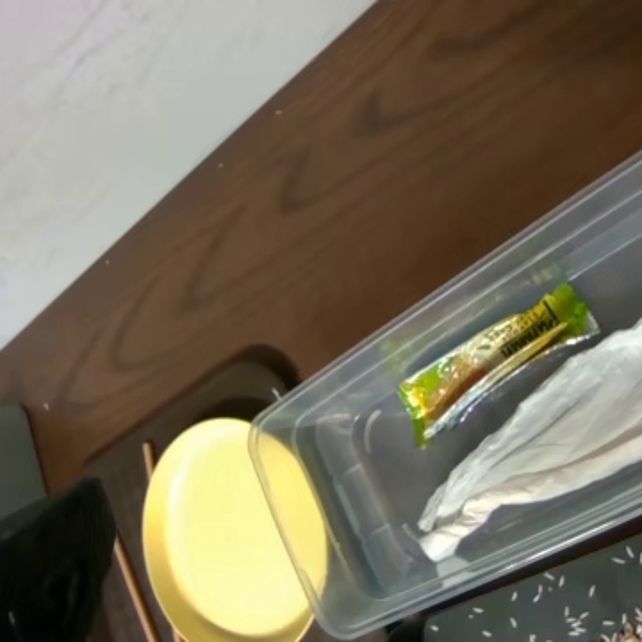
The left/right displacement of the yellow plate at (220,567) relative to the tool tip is fourteen centimetres left.
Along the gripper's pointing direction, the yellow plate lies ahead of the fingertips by twenty-seven centimetres.
